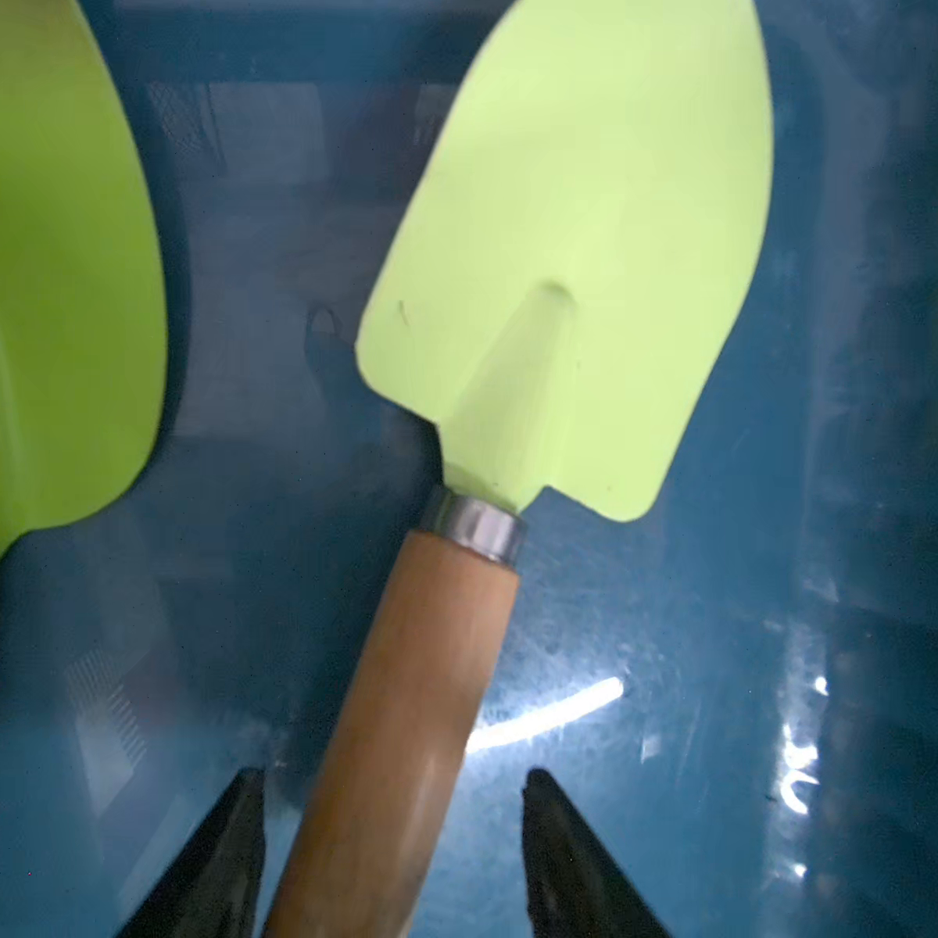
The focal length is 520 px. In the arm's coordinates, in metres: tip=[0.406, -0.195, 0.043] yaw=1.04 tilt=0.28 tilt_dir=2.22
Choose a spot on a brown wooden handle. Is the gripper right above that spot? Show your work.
Brown wooden handle: pixel (406, 689)
Spot straight below the gripper: (401, 751)
Gap right in the picture ≈ 0.000 m
Gap up in the picture ≈ 0.016 m
Picture right, in the arm's axes = (cos(yaw), sin(yaw)) = (cos(1.04), sin(1.04)) = (0.506, 0.862)
Picture up, in the arm's axes = (-sin(yaw), cos(yaw)) = (-0.862, 0.506)
Move = gap right · picture right + gap up · picture up = 0.000 · (0.506, 0.862) + 0.016 · (-0.862, 0.506) = (-0.014, 0.008) m
New position = tip + move = (0.406, -0.195) + (-0.014, 0.008) = (0.392, -0.187) m
Distance to move = √((-0.014)² + 0.008²) = 0.016 m
Lined up (within 0.02 m)? 0.016 < 0.02, so yes
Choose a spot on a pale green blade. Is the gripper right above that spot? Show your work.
Pale green blade: pixel (567, 245)
Spot straight below the gripper: (401, 751)
Gap right in the picture ≈ 0.030 m
Gap up in the picture ≈ 0.084 m
Picture right, in the arm's axes = (cos(yaw), sin(yaw)) = (cos(1.04), sin(1.04)) = (0.506, 0.862)
Picture up, in the arm's axes = (-sin(yaw), cos(yaw)) = (-0.862, 0.506)
Move = gap right · picture right + gap up · picture up = 0.030 · (0.506, 0.862) + 0.084 · (-0.862, 0.506) = (-0.057, 0.068) m
New position = tip + move = (0.406, -0.195) + (-0.057, 0.068) = (0.349, -0.127) m
Distance to move = √((-0.057)² + 0.068²) = 0.089 m
Lined up (within 0.02 m)? 0.089 ≥ 0.02, so no
